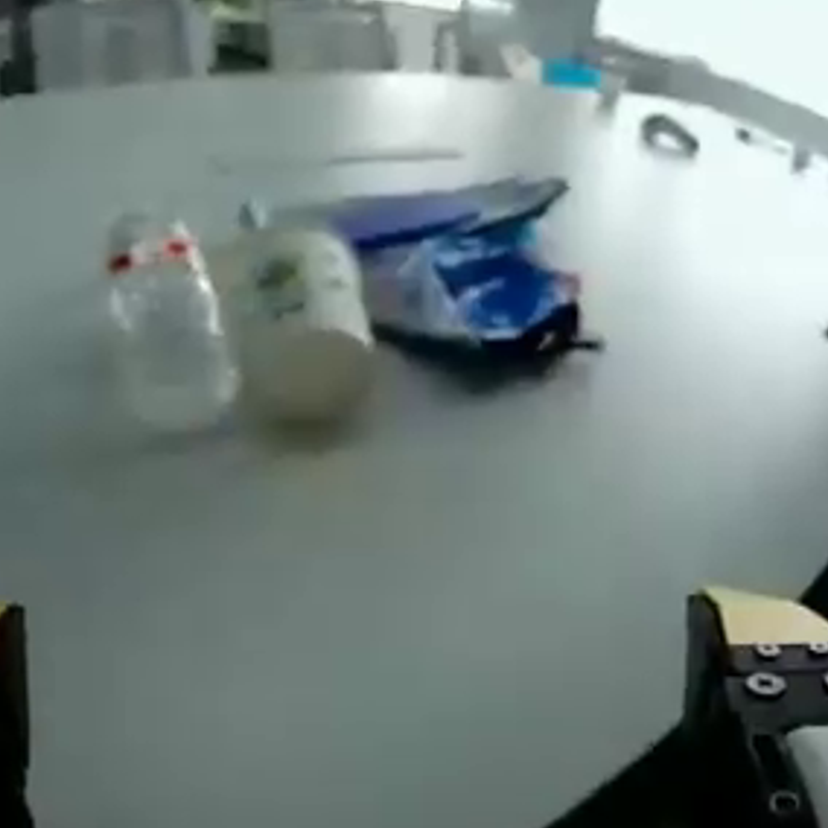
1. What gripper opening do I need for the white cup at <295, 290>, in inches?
roughly 2.3in
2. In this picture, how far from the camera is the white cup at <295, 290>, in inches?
10.7in from the camera.
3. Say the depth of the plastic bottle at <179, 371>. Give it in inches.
10.3in.
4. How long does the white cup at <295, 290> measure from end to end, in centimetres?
9.6cm, roughly.
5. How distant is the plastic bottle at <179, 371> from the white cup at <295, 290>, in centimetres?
About 6.2cm.
